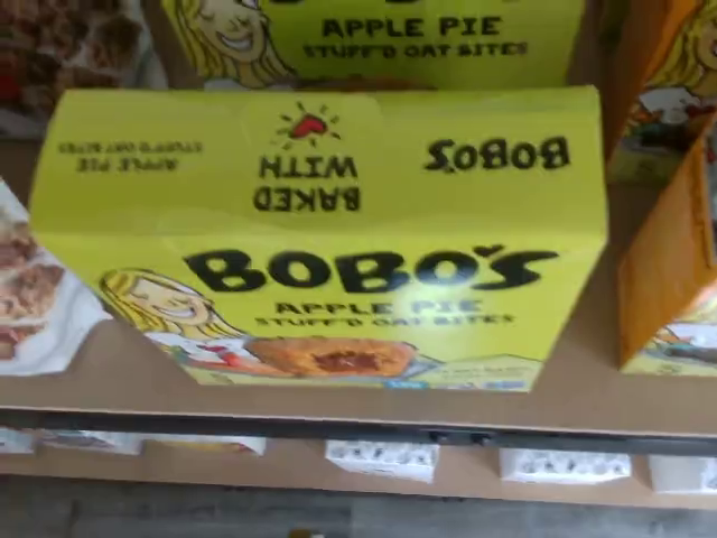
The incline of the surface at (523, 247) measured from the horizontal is 79°.
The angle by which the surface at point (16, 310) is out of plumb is 11°.
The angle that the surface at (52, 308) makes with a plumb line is 1°.
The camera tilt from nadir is 20°.
